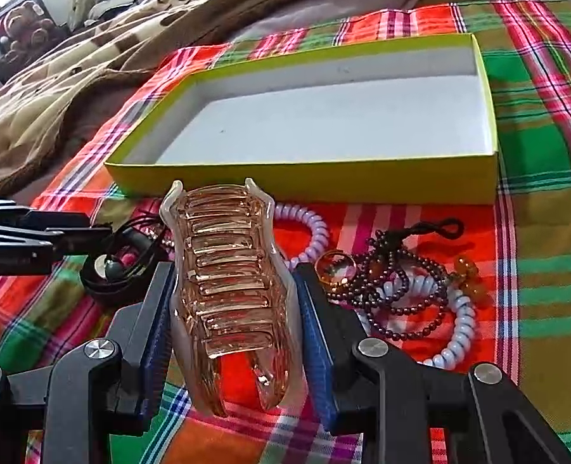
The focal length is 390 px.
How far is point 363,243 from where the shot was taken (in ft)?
0.664

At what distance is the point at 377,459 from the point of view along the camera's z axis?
5.4 cm

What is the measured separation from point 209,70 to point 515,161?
291mm

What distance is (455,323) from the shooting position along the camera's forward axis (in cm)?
15.2

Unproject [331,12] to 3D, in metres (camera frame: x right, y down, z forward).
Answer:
(0.094, -0.386, 0.617)

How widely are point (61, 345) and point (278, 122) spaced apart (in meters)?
0.230

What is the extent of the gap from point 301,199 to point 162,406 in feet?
0.458

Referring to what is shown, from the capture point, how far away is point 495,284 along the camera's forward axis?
161mm

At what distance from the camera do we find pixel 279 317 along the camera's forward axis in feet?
0.321

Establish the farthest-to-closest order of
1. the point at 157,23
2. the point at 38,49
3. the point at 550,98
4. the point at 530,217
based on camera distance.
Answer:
the point at 38,49 > the point at 157,23 > the point at 550,98 > the point at 530,217

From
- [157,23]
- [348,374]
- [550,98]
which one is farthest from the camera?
[157,23]

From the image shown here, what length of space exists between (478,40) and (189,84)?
0.960 ft

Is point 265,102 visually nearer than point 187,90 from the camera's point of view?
Yes

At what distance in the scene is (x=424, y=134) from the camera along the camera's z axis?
0.239 metres

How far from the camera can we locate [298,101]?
31.7cm

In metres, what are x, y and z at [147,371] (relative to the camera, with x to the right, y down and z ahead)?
(-0.027, 0.029, 0.073)

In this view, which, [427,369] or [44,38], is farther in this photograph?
[44,38]

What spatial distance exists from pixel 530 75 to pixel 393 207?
175 millimetres

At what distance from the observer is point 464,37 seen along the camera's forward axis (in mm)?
250

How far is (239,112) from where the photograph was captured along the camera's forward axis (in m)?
0.339

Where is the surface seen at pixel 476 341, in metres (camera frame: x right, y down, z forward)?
(0.081, 0.048, 0.147)

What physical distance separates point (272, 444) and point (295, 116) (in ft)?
0.789

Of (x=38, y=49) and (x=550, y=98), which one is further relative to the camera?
(x=38, y=49)
